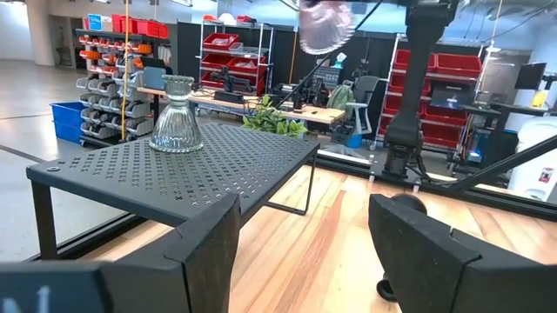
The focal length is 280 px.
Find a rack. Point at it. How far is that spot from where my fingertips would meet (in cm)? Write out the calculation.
Where the fingertips would meet: pixel (306, 208), depth ≈ 11.0 cm
Rack: pixel (101, 83), depth ≈ 282.0 cm
Ahead = object depth - fingertip depth = 282.0 - 11.0 = 271.0 cm
Right of the fingertips ≈ -182.2 cm
Down from the fingertips ≈ -77.7 cm
Total distance = sqrt(ahead^2 + right^2 + down^2) = sqrt(271.0^2 + (-182.2)^2 + (-77.7)^2) = 335.7 cm
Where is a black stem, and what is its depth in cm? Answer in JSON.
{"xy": [298, 86], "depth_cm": 238.4}
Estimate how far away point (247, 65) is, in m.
4.791
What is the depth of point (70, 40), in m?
5.319
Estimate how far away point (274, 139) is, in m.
0.478
